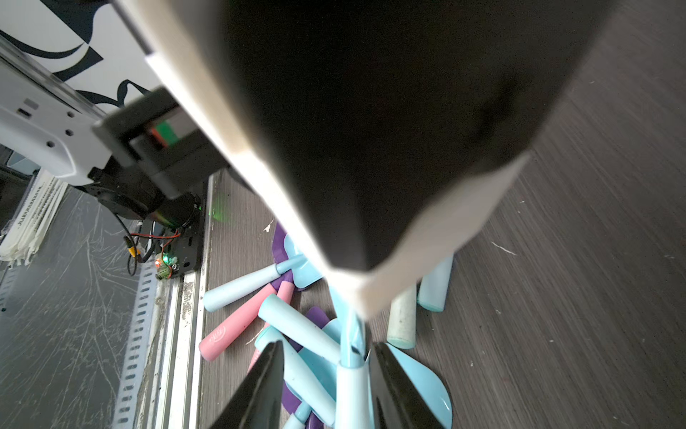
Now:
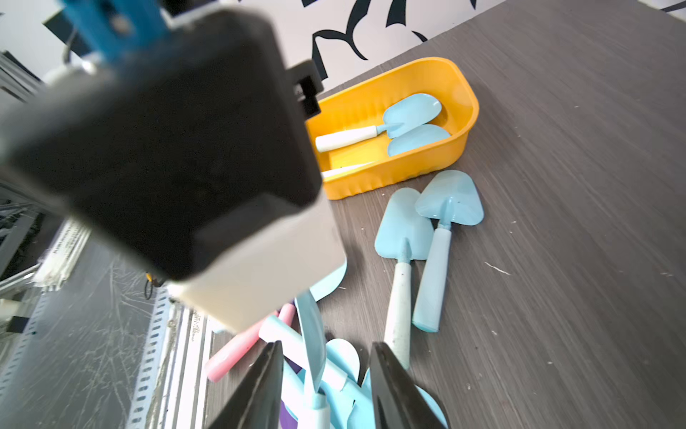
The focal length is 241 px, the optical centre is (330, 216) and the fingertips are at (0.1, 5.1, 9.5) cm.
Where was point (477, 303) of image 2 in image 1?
[482, 283]
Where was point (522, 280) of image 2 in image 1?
[528, 261]
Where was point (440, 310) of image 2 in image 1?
[445, 290]
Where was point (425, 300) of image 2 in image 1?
[431, 281]
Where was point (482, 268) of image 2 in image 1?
[488, 248]
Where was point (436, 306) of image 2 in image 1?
[442, 287]
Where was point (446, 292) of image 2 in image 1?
[452, 273]
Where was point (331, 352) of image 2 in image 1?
[333, 330]
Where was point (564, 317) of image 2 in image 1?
[567, 297]
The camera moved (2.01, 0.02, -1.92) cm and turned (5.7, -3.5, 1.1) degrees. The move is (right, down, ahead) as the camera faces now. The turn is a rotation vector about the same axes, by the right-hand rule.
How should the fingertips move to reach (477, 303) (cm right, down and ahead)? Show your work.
Match in image 1: (482, 283)
Lens distortion: small
Without the rotation = (482, 283) rotated by (-5.7, 3.5, -1.1) degrees = (511, 310)
Shift in x = 511 - 477 = 34 px
Pixels from centre = 511 - 330 = 181 px
Depth = (focal length × move right - pixels from centre × move ahead) / shift = (241 × 2.01 - 181 × (-1.92)) / 34 = (484.41 - (-347.52)) / 34 = 831.93 / 34 = 24.5 cm
Right of the camera ≈ 15.1 cm
Down from the camera ≈ 8.3 cm
Offset = (right, down, depth) - fingertips = (15.1, 8.3, 24.5) - (0.1, 5.1, 9.5) = (15.0, 3.2, 15.0) cm
If I closed now, would that point be between the fingertips? no
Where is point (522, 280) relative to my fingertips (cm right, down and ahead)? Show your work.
Match in image 1: (528, 261)
Lens distortion: small
Without the rotation = (528, 261) rotated by (-5.7, 3.5, -1.1) degrees = (560, 285)
Shift in x = 560 - 522 = 38 px
Pixels from centre = 560 - 330 = 230 px
Depth = (focal length × move right - pixels from centre × move ahead) / shift = (241 × 2.01 - 230 × (-1.92)) / 38 = (484.41 - (-441.6)) / 38 = 926.01 / 38 = 24.4 cm
Right of the camera ≈ 19.6 cm
Down from the camera ≈ 6.1 cm
Offset = (right, down, depth) - fingertips = (19.6, 6.1, 24.4) - (0.1, 5.1, 9.5) = (19.5, 1.0, 14.9) cm
If I closed now, would that point be between the fingertips? no
